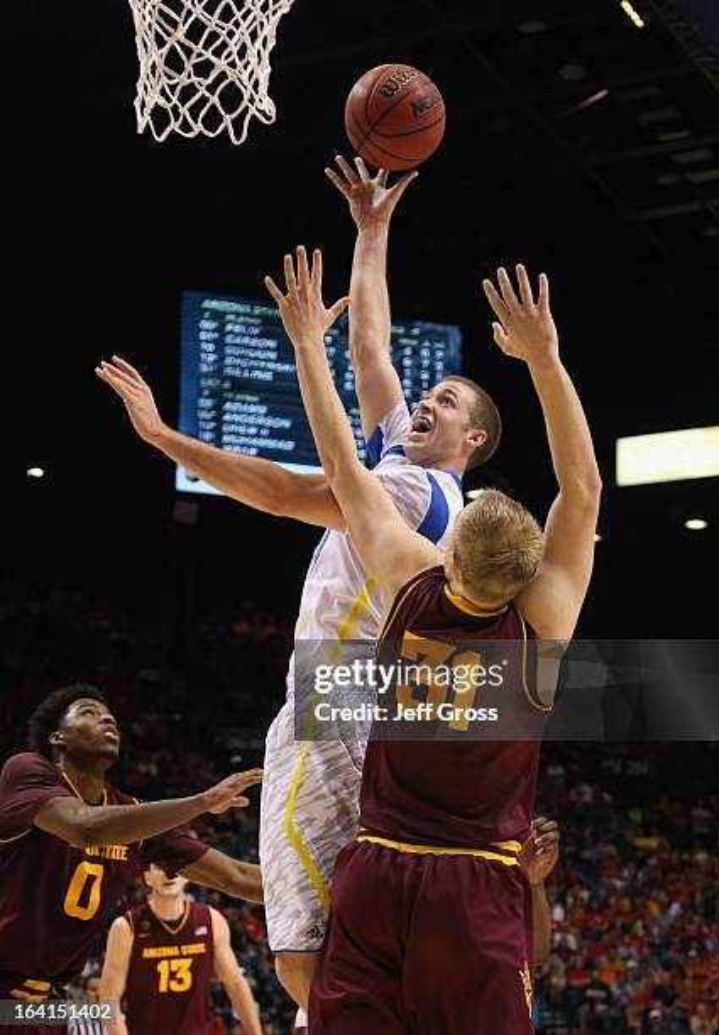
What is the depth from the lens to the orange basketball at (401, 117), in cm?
449.6
